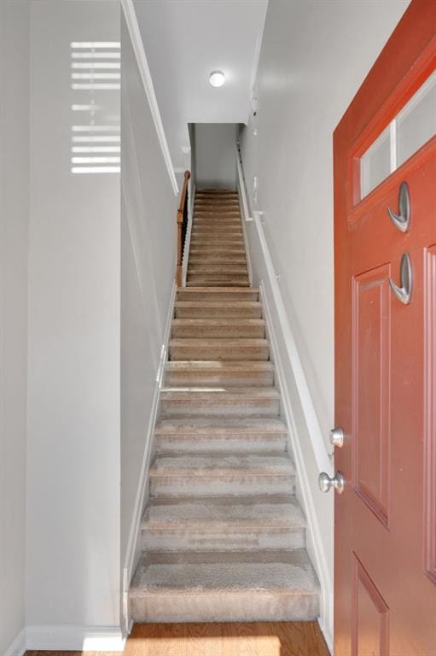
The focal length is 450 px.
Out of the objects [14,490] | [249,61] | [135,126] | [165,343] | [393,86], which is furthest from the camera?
[249,61]

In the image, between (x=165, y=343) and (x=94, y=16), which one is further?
(x=165, y=343)

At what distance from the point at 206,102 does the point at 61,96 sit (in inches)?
139

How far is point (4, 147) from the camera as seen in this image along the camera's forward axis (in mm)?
1604

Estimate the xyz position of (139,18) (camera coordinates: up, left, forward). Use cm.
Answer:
(237, 60, 342)

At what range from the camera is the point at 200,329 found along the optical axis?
12.4 ft

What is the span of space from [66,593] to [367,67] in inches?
84.1

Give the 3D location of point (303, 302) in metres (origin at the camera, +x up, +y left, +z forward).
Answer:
(0.13, -0.44, 2.28)

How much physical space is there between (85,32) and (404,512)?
1.99 m

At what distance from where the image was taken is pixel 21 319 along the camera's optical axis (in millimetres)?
1743

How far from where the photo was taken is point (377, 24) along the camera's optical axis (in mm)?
1227

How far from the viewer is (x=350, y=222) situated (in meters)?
1.18

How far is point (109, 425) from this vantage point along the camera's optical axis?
1785mm

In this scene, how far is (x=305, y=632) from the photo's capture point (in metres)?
1.82

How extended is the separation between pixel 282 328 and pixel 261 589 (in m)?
1.34

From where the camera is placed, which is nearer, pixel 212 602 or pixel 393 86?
pixel 393 86

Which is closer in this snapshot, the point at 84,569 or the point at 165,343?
the point at 84,569

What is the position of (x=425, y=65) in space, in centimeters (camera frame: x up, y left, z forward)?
(46, -36, 78)

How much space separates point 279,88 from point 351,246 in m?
2.29

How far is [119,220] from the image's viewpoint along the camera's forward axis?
1808 millimetres

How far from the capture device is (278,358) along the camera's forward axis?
3.12 m

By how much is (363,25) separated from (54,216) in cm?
128

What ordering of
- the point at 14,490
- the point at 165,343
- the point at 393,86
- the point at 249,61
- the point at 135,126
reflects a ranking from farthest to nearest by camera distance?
the point at 249,61, the point at 165,343, the point at 135,126, the point at 14,490, the point at 393,86
